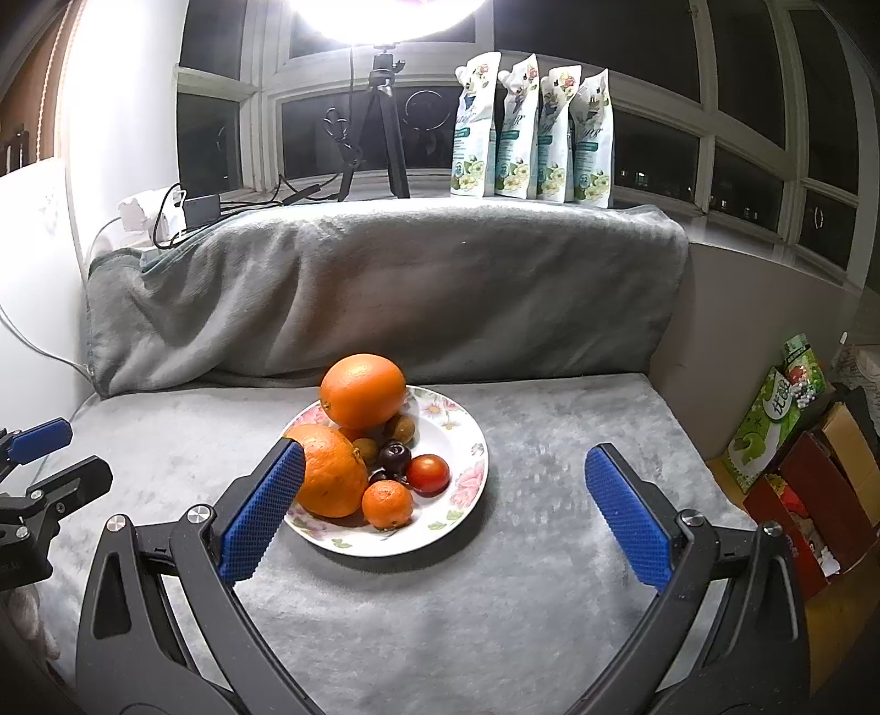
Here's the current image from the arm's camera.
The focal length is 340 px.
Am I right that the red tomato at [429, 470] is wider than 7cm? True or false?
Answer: False.
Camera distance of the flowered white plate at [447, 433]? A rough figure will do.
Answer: Depth: 29cm.
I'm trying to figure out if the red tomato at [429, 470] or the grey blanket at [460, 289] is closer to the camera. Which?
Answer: The red tomato, it seems.
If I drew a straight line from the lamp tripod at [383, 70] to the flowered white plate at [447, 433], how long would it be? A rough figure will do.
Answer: I get 42cm.
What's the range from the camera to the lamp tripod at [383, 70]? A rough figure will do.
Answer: 31cm.
